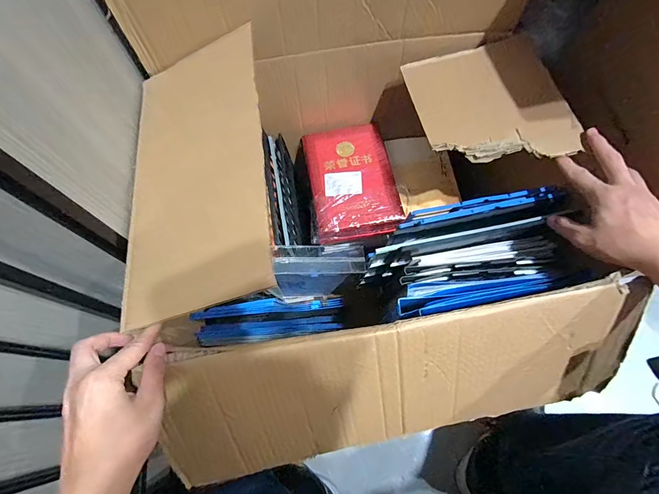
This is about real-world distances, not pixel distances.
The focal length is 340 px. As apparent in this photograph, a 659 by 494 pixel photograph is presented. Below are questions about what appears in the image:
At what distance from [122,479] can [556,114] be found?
647mm

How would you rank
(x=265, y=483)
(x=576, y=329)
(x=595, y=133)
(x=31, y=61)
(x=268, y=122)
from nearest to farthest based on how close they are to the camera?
(x=31, y=61), (x=576, y=329), (x=595, y=133), (x=265, y=483), (x=268, y=122)

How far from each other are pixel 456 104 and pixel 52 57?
1.785 ft

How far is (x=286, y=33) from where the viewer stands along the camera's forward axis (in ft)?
1.676

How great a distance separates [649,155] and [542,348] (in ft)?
1.045

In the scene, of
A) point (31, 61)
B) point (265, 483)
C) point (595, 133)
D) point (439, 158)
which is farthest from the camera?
point (439, 158)

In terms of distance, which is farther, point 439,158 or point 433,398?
point 439,158

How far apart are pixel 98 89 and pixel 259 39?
233 millimetres

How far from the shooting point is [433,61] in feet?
1.809

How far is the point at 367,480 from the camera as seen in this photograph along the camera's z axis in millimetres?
725

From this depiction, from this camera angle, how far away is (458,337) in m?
0.371

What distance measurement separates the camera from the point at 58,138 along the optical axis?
0.341 meters

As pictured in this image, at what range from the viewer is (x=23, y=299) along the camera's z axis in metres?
0.411

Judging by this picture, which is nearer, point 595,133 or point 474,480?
point 595,133

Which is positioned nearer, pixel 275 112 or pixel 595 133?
pixel 595 133

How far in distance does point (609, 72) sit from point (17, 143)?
28.15 inches

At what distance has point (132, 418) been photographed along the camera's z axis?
29.2 cm

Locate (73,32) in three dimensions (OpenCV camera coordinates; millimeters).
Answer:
(-300, -251, 395)

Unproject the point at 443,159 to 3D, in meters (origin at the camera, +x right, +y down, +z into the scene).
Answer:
(0.243, -0.186, 0.718)

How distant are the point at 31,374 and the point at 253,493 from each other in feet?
1.197

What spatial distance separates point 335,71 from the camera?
58.2 cm

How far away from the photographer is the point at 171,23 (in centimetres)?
47.3

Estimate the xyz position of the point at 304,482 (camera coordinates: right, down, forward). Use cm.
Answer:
(-4.6, 43.7, 62.7)
